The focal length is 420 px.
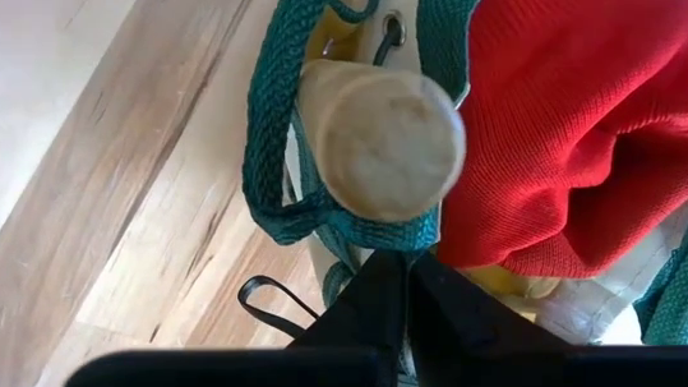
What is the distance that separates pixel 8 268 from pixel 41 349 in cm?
4.4

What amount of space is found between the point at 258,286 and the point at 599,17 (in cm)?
20.4

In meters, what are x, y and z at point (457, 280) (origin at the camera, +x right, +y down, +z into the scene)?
(0.022, 0.017, 0.080)

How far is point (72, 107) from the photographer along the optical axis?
18.6cm

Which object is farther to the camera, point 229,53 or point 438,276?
point 229,53

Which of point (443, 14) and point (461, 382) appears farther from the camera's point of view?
point (443, 14)

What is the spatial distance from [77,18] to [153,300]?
0.137 m

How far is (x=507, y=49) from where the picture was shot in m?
0.115

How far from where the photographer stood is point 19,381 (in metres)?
0.208

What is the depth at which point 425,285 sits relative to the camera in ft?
0.258

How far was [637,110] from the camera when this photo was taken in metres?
0.114

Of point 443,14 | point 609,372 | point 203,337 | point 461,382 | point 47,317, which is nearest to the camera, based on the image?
point 609,372

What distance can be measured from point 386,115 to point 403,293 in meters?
0.036

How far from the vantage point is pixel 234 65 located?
204 millimetres

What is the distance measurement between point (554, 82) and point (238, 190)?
0.528 ft

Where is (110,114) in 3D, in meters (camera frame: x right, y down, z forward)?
(-0.106, -0.036, 0.192)

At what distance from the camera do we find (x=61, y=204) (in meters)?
0.195

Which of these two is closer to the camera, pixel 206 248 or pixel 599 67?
pixel 599 67

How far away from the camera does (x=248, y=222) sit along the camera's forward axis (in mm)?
227

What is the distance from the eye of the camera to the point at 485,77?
116 mm

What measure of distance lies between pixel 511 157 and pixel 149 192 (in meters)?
0.170

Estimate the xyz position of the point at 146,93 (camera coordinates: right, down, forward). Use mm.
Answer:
(-91, -46, 195)

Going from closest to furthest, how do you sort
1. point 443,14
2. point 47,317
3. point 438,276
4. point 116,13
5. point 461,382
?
point 461,382 < point 438,276 < point 443,14 < point 116,13 < point 47,317
